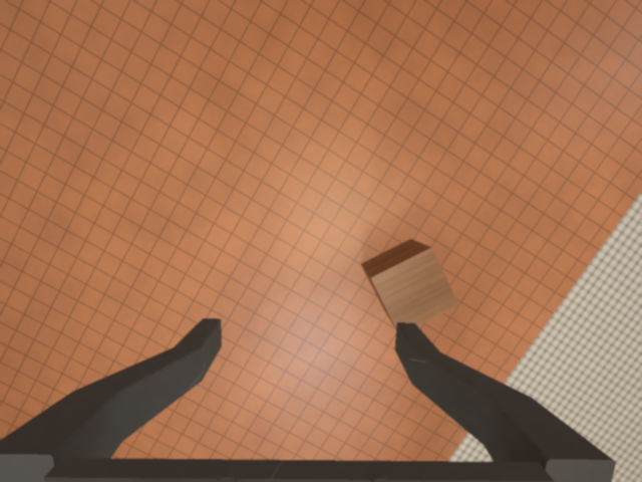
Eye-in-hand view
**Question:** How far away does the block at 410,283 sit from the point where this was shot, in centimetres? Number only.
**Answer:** 24.6

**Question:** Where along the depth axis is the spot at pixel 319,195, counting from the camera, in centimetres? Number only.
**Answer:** 28.8

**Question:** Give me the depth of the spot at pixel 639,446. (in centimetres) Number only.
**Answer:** 122.3

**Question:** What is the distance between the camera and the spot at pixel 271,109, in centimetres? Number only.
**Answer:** 27.7

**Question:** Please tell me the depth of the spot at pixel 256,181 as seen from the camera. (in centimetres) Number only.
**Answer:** 28.5

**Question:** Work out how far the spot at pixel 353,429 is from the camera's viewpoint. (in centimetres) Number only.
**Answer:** 32.1

